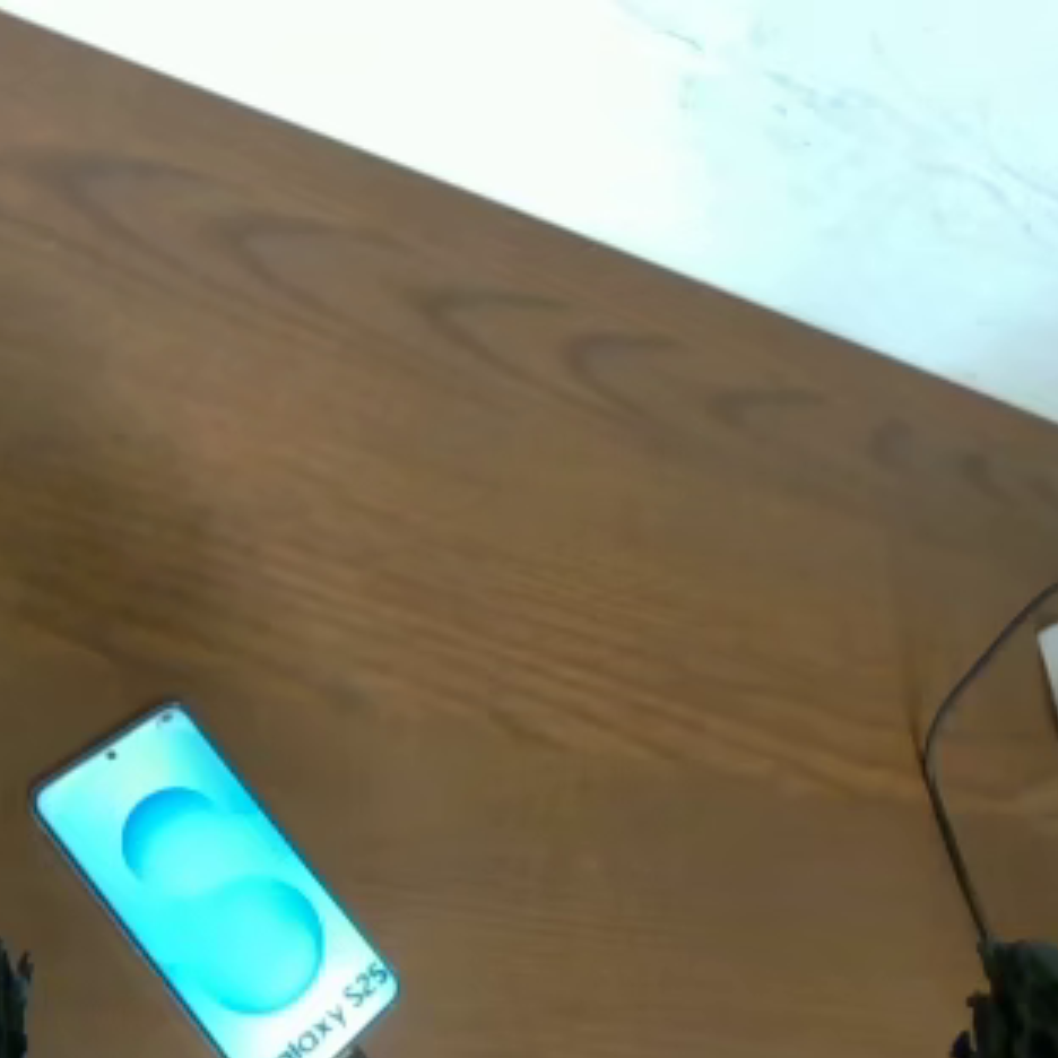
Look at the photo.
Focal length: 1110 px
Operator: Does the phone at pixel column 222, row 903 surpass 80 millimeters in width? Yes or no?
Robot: No
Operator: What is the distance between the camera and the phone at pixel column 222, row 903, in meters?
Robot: Roughly 0.408 meters.
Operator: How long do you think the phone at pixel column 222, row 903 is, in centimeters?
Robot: About 14.6 centimeters.
